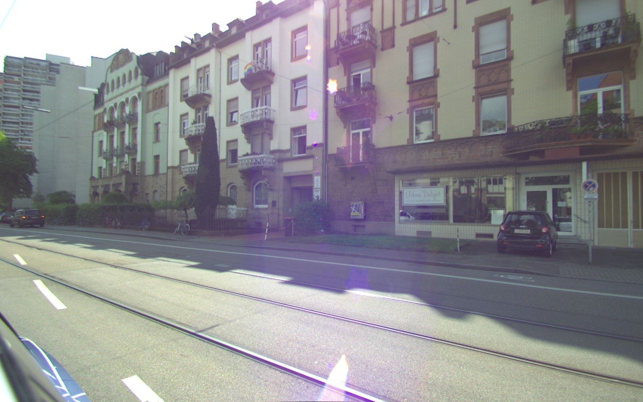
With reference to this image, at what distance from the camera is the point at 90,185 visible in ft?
135

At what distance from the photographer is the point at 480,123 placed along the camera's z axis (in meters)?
16.8

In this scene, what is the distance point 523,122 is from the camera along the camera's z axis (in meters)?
15.5

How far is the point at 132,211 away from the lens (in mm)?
31092

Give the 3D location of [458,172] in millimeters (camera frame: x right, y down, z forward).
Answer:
(7279, -1355, 17071)

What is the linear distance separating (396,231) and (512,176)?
251 inches

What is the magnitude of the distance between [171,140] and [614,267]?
34170mm

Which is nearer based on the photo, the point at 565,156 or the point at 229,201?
the point at 565,156

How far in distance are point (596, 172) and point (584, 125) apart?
2094 millimetres

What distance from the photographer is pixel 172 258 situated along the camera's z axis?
1127 centimetres

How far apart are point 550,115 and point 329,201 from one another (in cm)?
1233

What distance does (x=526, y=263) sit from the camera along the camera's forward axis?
10230 millimetres

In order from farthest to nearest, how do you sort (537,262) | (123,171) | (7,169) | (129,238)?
(7,169) → (123,171) → (129,238) → (537,262)

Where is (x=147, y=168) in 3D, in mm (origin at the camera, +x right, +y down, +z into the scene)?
(-18537, -3380, 36699)

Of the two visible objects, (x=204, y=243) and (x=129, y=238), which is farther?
(x=129, y=238)

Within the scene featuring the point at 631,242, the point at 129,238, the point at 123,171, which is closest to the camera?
the point at 631,242

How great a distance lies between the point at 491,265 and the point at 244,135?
2036 cm

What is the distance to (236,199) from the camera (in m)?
27.6

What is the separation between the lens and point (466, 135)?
1694cm

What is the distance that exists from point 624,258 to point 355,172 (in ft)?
42.6

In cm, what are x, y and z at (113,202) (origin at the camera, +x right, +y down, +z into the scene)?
(-1895, 24, 3118)

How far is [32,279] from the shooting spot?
7.39m

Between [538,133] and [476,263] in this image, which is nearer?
[476,263]
